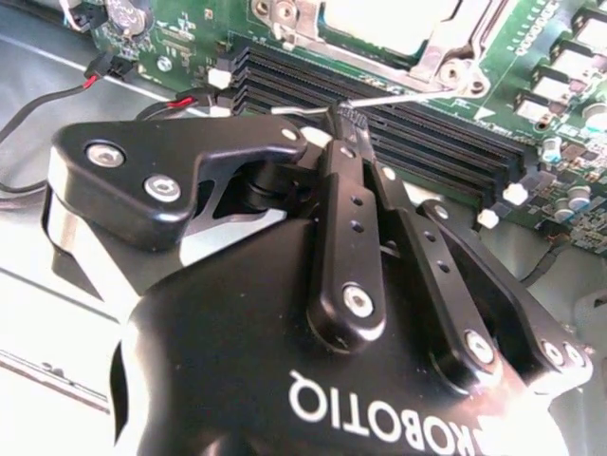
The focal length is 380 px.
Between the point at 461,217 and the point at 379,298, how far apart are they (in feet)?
0.52

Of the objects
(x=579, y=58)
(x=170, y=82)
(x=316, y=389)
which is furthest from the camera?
(x=170, y=82)

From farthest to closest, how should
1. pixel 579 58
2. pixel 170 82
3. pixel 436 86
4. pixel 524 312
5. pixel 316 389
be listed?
pixel 170 82
pixel 436 86
pixel 579 58
pixel 524 312
pixel 316 389

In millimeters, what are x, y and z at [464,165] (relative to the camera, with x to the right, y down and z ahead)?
(78, -30, 181)

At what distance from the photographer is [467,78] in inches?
5.70

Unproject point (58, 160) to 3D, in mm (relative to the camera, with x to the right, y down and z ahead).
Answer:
(-43, -12, 65)

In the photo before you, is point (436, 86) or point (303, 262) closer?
point (303, 262)

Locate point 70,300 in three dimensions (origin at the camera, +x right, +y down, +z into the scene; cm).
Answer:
(-8.9, 2.8, 14.4)

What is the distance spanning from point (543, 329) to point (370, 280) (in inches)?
1.84

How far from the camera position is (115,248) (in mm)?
67

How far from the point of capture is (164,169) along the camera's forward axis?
0.07 m

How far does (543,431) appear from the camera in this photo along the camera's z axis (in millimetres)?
65

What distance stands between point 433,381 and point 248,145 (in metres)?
0.07

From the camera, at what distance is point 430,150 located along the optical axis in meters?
0.18

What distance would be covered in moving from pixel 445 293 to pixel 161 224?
5.4 centimetres

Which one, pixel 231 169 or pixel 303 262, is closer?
pixel 303 262

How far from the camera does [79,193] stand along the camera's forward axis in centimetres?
6.6

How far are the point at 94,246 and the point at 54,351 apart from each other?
0.300ft

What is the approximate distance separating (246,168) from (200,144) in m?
0.02

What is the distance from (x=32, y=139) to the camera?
0.18 metres

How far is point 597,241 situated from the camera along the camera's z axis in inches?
7.55

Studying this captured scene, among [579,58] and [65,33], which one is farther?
[65,33]

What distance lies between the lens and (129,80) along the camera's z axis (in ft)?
0.69
